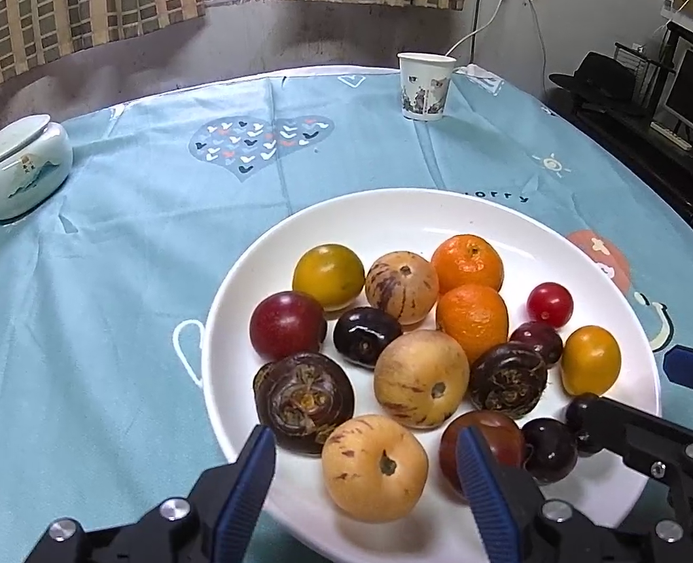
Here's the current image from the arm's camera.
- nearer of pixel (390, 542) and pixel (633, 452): pixel (633, 452)
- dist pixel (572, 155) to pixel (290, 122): 13.4 in
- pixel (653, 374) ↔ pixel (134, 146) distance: 21.5 in
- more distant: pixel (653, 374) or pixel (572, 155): pixel (572, 155)
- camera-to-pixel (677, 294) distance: 10.4 in
